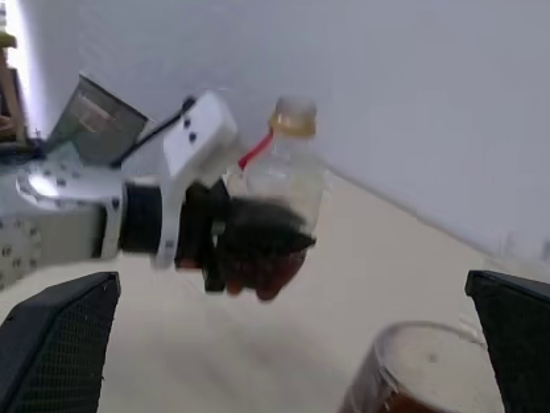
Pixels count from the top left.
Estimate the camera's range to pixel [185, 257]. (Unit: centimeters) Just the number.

34.0

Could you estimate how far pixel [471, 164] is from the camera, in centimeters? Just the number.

75.0

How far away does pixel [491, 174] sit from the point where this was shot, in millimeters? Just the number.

730

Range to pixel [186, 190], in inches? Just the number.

12.7

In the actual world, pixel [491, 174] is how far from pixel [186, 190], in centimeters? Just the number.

53.7

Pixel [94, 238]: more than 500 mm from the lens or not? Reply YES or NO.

NO.

